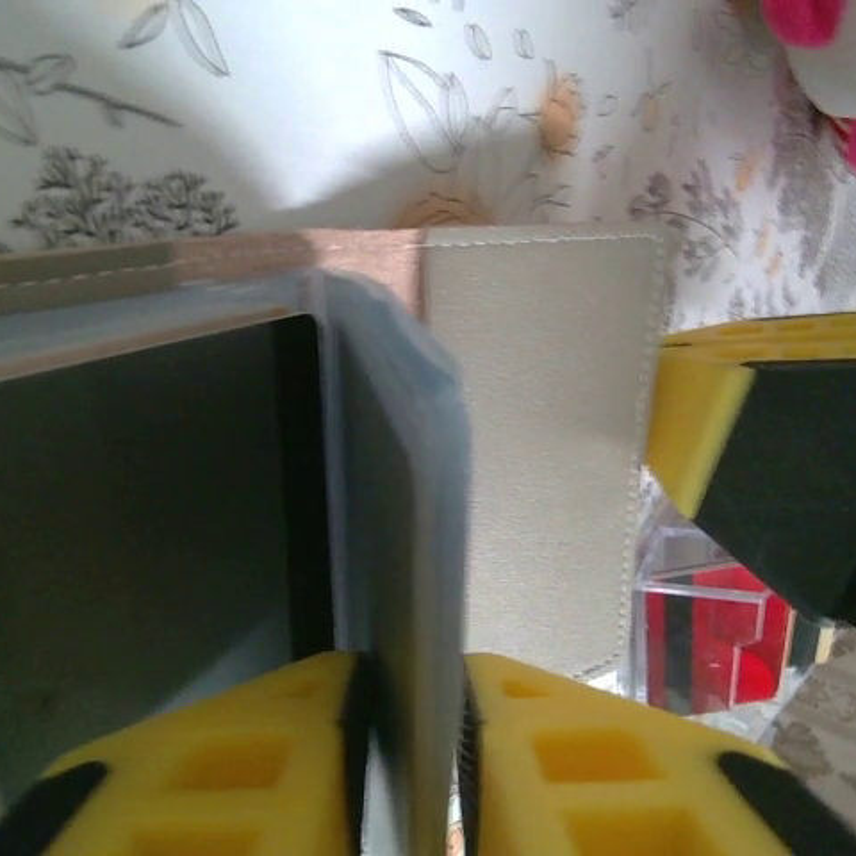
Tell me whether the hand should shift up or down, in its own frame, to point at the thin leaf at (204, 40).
up
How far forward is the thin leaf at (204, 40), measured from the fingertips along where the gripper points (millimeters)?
33 mm
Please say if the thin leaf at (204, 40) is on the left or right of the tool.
left
